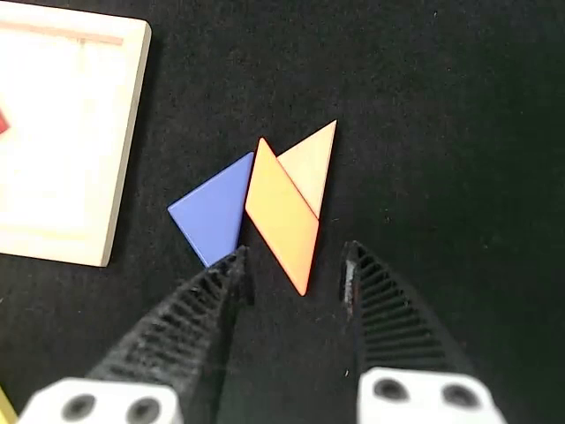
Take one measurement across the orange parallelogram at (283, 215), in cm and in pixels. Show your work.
True size ≈ 2.5 cm
Opposite edges: (260, 231), (306, 201)
Apparent size = √((306 - 260)² + (231 - 201)²) = 55 px
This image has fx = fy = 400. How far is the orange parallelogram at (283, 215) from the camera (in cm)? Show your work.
Distance from the camera = focal length × true size / apparent size = 400 × 2.5 / 55 = 18.2 cm
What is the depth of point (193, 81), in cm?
20.1
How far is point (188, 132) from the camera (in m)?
0.197
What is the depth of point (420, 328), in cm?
9.6
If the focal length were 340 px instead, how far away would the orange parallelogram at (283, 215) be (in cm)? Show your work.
Distance from the camera = focal length × true size / apparent size = 340 × 2.5 / 55 = 15.5 cm
